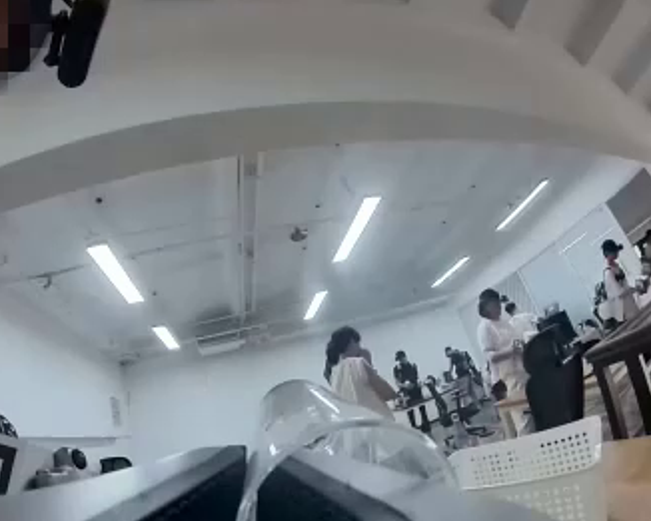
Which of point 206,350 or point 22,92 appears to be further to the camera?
point 206,350

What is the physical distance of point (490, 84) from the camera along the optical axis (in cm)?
163.1

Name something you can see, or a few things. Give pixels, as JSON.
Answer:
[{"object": "basket", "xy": [544, 468]}, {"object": "clear cup", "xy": [348, 428]}]

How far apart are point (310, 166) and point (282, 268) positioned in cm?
207.2

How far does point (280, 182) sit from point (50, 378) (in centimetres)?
386.6

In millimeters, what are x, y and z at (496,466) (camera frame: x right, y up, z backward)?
(432, -464, -608)

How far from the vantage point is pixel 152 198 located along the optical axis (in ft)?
8.520

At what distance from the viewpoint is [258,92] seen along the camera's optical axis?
1.048m

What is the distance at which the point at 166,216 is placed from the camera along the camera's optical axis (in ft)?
9.390

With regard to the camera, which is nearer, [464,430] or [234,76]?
[234,76]

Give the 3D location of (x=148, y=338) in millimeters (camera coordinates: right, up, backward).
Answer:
(-3253, -1426, -4851)

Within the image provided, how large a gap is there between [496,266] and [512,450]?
246.99 inches

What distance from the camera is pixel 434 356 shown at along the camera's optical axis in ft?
20.726

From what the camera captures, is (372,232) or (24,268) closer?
(24,268)

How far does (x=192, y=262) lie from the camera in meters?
3.755

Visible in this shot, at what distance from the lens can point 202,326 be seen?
5402 mm

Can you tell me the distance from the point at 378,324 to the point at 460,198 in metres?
2.920

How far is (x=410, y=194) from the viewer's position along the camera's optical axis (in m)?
4.688
